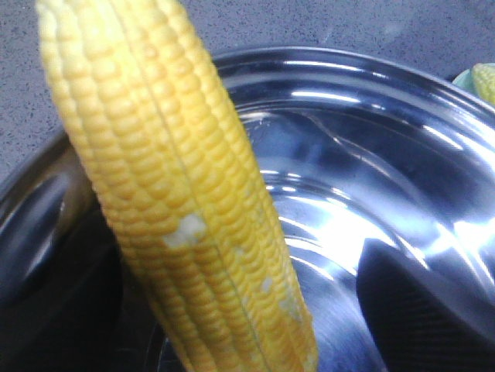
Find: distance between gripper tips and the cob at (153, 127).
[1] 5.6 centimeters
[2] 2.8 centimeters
1
